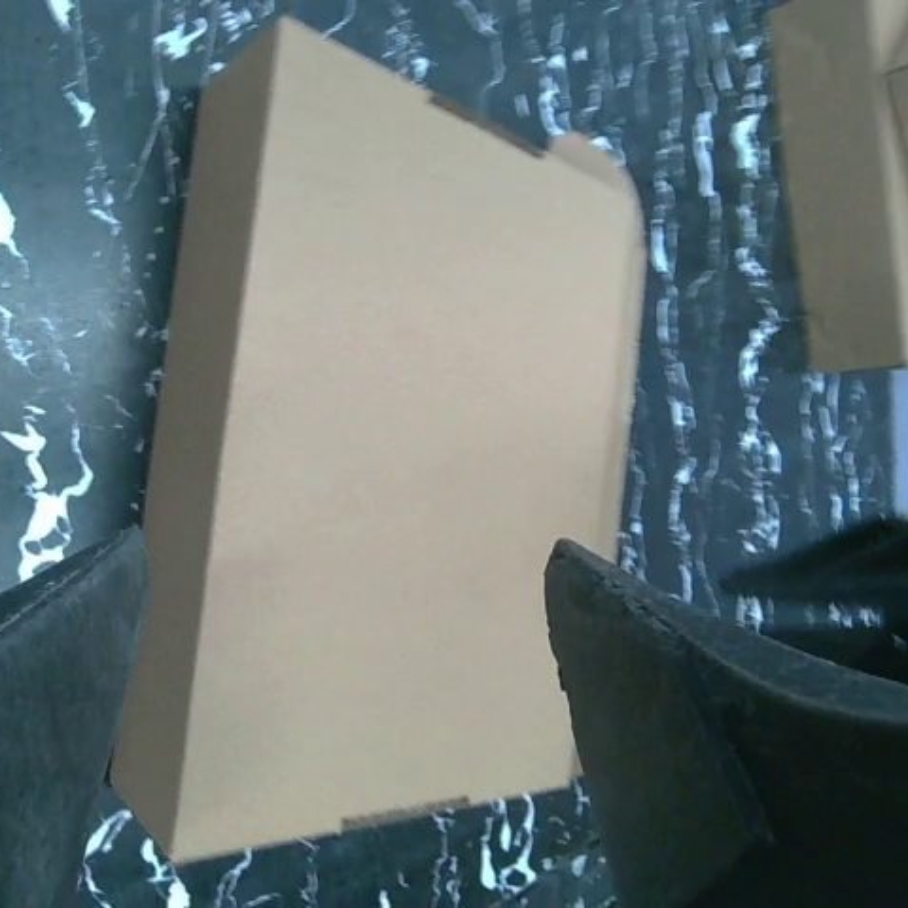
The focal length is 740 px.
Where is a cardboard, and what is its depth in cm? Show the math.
Position in the image: (396, 401)
Edge pixels: (339, 832), (437, 104)
Span in the image = √((437 − 339)² + (832 − 104)²) = 735 px
Real span ≈ 25.3 cm
Distance = focal length × real span / span in the image = 740 × 25.3 / 735 = 25.5 cm
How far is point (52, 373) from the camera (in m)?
0.251
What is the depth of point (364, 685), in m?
0.252
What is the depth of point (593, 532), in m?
0.320
